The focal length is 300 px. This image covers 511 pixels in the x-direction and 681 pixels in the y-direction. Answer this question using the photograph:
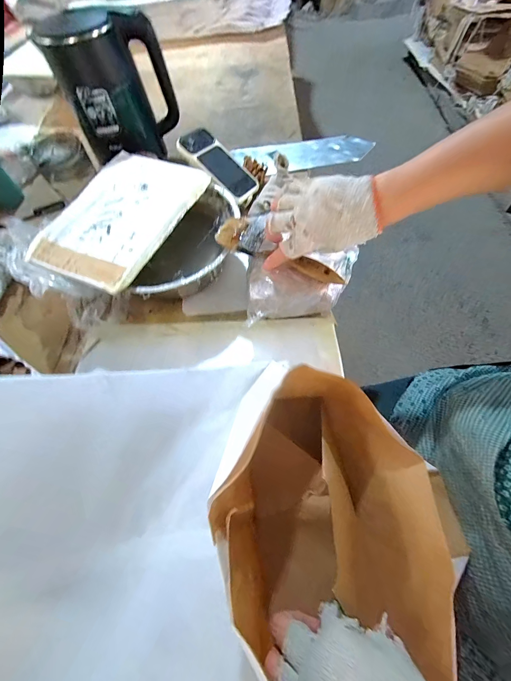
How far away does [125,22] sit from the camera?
0.475m

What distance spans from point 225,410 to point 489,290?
52.45 inches

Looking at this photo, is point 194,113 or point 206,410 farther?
point 194,113

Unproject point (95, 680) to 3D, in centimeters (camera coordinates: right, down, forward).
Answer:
(-14.3, 30.5, 26.7)

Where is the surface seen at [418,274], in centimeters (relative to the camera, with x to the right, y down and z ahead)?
(69.6, -28.0, 126.8)

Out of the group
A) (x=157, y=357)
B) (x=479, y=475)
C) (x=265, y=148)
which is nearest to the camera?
(x=479, y=475)

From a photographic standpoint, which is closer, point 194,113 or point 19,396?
point 19,396

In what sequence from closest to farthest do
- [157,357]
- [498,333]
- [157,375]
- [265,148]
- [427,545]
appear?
[427,545] < [157,375] < [157,357] < [265,148] < [498,333]

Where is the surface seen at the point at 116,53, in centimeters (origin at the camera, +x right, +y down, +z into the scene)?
(-23.1, -47.8, 49.4)

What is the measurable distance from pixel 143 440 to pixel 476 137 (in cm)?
45.5

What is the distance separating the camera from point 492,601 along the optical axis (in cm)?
26.1

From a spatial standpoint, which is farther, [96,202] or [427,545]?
[96,202]

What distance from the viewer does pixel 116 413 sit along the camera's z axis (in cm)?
33.2

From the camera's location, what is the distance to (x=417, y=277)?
4.161 ft

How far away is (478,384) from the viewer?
37.6 cm

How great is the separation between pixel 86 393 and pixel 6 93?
99.1 centimetres

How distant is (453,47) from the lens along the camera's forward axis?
5.257 ft

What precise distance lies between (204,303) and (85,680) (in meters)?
0.417

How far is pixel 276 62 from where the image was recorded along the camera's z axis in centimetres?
82.9

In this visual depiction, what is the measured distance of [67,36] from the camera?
457 millimetres

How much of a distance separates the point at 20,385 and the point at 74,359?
5.33 inches

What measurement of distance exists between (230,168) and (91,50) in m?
0.268

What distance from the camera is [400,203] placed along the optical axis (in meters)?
0.307
